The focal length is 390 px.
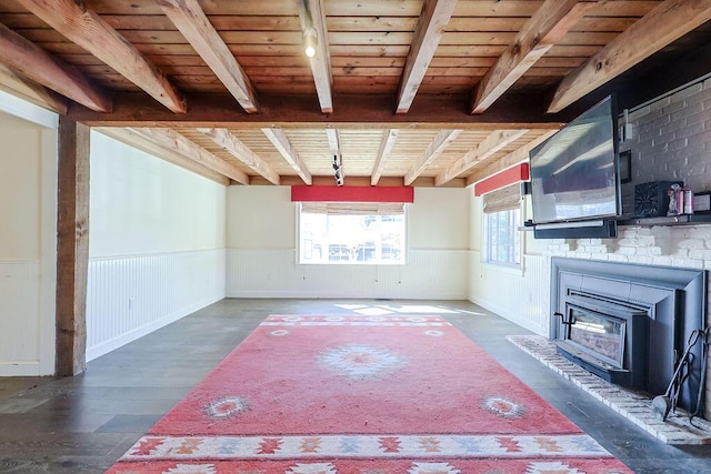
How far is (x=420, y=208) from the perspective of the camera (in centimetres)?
783

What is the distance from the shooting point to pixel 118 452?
85.5 inches

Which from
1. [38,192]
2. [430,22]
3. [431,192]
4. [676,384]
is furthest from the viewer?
[431,192]

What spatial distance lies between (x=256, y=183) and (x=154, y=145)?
288 centimetres

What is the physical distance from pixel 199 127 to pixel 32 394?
2.44 m

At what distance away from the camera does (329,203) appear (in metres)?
7.78

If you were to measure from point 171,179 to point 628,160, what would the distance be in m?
5.30

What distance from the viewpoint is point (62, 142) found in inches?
131

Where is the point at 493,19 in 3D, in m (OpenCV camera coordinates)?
(0.79, -1.24, 2.25)

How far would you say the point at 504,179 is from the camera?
581 centimetres

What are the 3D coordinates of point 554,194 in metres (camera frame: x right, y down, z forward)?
(1.81, -0.38, 3.57)

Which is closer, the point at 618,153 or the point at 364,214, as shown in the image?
the point at 618,153

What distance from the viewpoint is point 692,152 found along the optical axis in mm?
2625

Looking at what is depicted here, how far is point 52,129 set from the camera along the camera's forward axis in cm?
329

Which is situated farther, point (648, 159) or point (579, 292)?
point (579, 292)

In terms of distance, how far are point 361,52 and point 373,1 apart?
0.56 metres

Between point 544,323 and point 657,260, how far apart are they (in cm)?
206

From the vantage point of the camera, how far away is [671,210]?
252 centimetres

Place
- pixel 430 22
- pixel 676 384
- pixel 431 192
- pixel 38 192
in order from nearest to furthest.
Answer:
pixel 430 22, pixel 676 384, pixel 38 192, pixel 431 192

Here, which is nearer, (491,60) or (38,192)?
(491,60)

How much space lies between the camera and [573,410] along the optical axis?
109 inches

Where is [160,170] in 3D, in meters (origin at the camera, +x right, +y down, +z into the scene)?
(-2.56, -0.88, 5.18)

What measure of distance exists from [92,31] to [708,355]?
4128mm
